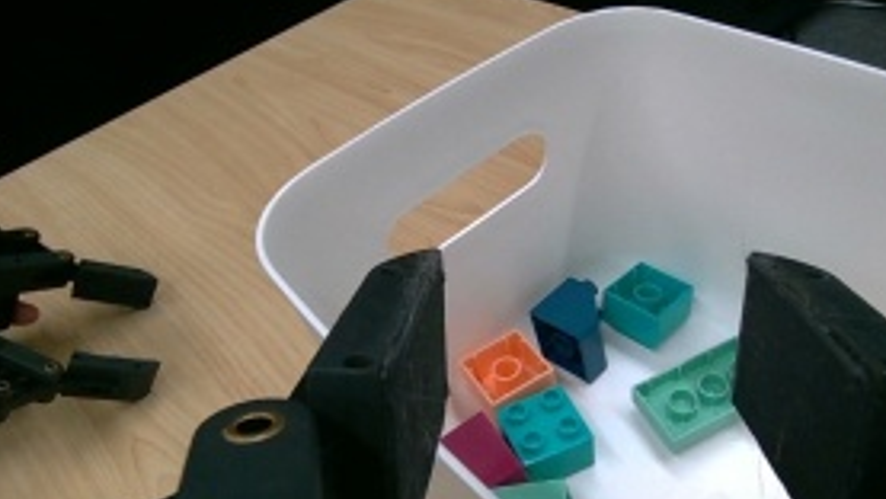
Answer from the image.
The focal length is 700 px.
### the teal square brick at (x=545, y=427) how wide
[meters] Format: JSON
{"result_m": 0.029}

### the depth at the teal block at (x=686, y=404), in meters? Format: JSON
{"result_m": 0.301}

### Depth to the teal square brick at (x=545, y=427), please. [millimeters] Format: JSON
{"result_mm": 287}

